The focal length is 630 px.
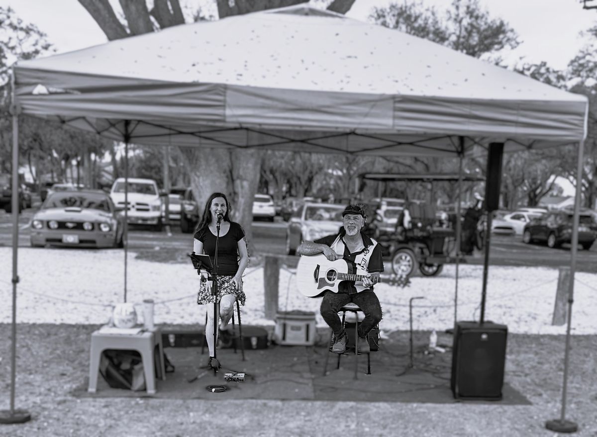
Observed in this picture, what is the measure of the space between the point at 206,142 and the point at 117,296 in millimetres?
18079

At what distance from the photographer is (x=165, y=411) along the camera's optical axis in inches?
454

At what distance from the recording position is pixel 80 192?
2893 millimetres

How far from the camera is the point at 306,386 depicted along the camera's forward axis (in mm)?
13047

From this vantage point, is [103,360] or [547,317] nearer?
[103,360]

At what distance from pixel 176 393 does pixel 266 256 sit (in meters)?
3.50

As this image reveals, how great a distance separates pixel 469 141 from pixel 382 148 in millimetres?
1044

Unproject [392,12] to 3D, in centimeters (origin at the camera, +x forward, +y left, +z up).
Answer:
(4562, -681, 1500)

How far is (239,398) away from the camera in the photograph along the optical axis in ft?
40.7

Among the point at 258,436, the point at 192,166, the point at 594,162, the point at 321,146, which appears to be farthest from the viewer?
the point at 594,162

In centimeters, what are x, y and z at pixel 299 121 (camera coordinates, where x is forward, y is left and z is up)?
(505, -1, 78)

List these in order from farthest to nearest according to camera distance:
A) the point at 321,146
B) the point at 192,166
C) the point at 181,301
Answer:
the point at 181,301, the point at 321,146, the point at 192,166

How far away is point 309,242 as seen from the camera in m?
1.22

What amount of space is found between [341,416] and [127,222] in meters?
9.35

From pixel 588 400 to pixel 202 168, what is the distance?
487 inches

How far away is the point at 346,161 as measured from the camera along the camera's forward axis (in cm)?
6875

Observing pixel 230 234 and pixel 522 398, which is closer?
pixel 230 234

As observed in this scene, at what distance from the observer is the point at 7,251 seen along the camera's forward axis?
3166 cm

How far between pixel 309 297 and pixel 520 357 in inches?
660

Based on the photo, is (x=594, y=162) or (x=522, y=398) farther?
(x=594, y=162)

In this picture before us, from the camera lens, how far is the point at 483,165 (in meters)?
65.6

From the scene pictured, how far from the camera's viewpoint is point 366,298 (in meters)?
1.12

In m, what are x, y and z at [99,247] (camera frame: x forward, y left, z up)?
(2.49, 0.79, -0.12)
